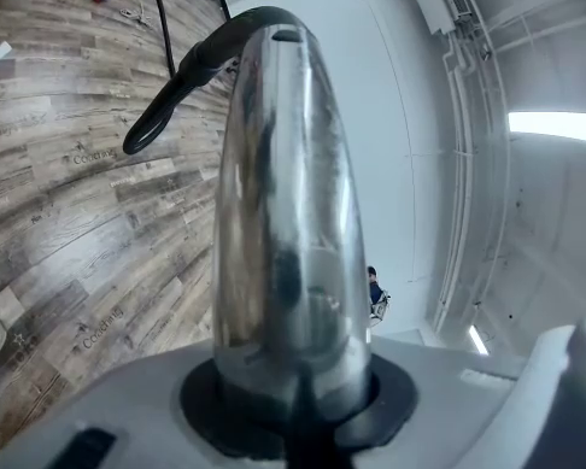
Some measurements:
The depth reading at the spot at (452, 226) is 2.5 m.
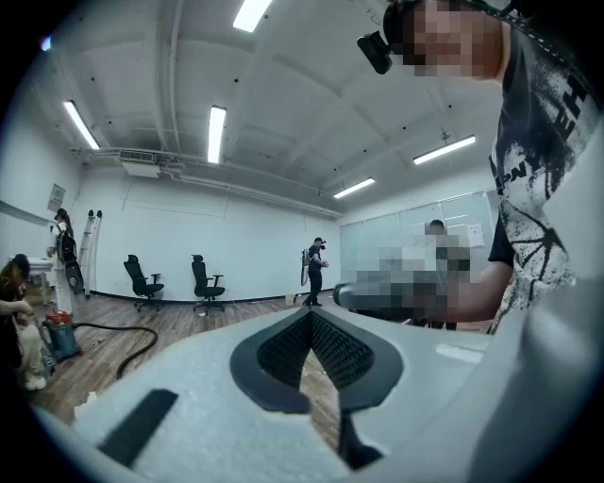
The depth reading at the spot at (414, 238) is 3.1 m.
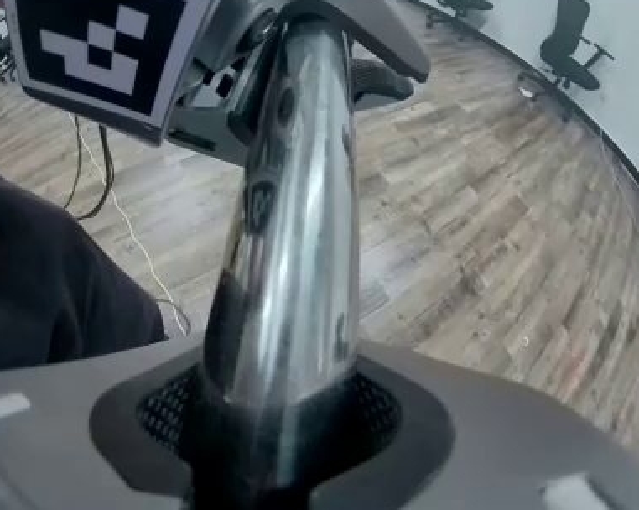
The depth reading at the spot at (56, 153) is 0.9 m.
